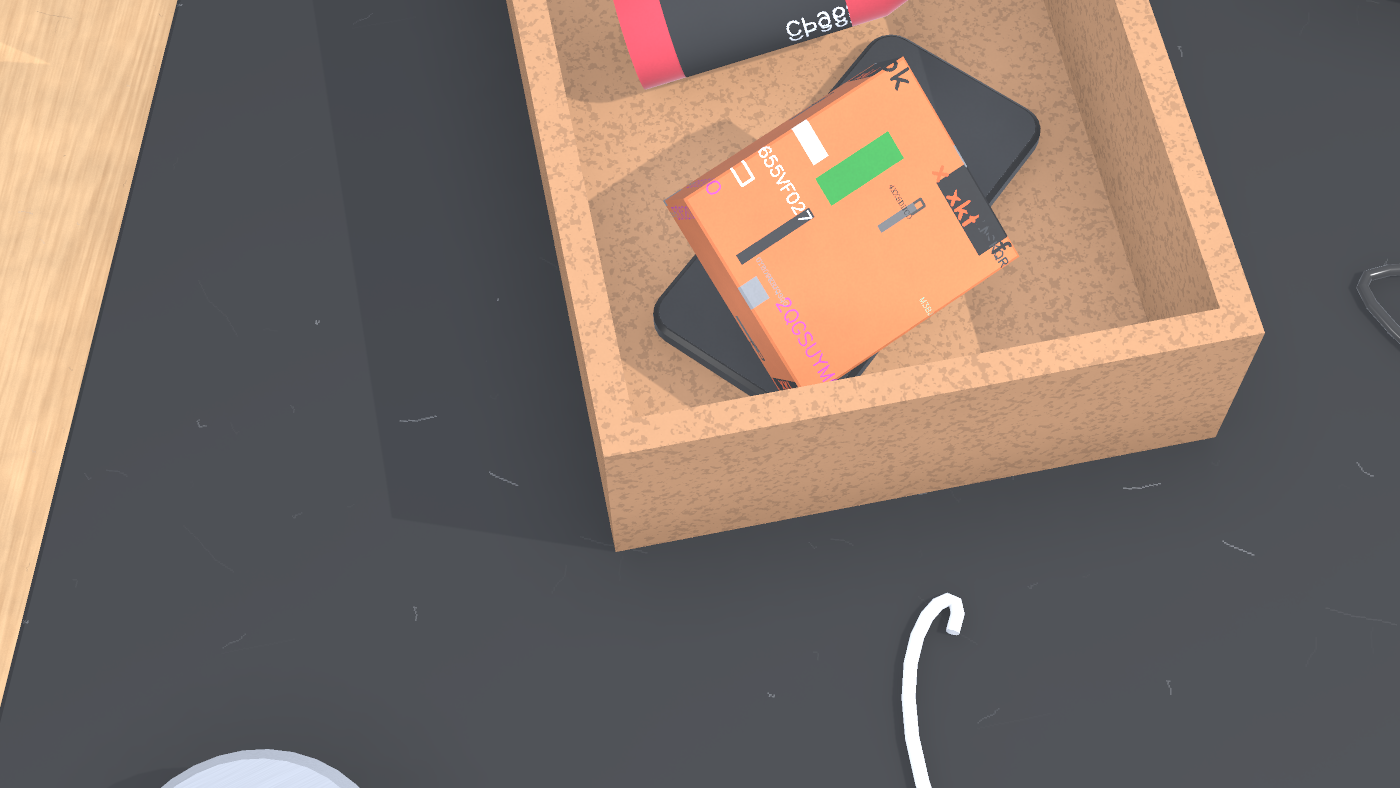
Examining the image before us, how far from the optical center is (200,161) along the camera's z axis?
30.82 inches

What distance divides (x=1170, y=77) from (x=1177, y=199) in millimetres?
42

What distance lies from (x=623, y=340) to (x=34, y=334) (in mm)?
1061

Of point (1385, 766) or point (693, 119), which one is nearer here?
point (1385, 766)

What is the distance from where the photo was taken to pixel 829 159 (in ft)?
2.29

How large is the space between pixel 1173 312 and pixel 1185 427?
3.7 centimetres

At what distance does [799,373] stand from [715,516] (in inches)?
2.08

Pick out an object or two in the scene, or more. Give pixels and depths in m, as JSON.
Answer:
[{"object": "box", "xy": [842, 227], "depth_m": 0.701}]

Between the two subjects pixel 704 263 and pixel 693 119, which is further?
pixel 693 119

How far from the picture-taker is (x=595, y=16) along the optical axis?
2.636 ft

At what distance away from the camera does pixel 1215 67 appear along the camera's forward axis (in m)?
0.80

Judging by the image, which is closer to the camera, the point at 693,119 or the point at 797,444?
the point at 797,444

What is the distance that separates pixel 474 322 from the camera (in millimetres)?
754

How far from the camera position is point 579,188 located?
68.9cm

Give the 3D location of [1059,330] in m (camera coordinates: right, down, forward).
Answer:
(0.120, -0.021, 0.747)

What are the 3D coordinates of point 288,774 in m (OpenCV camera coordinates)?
(-0.120, 0.111, 0.652)

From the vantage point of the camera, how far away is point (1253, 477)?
727 mm

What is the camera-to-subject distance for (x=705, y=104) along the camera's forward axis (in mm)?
787
